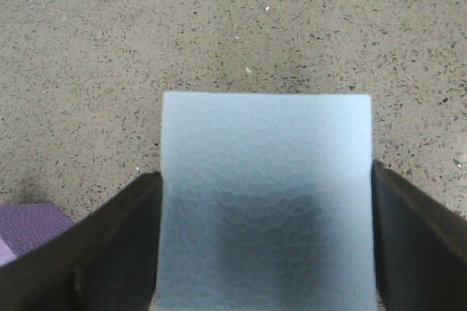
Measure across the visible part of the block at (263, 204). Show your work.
Actual span ≈ 5.5 cm
Edge pixels: (163, 203), (370, 207)
Apparent span = sqrt((370 - 163)^2 + (207 - 203)^2) = 207 px
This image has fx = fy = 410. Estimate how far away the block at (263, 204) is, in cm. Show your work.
Depth = focal length * actual span / apparent span = 410 * 5.5 / 207 = 10.9 cm
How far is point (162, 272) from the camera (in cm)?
10.9
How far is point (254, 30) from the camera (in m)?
0.27
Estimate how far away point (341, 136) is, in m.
0.11
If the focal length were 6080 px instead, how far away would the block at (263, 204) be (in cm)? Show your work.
Depth = focal length * actual span / apparent span = 6080 * 5.5 / 207 = 161.5 cm
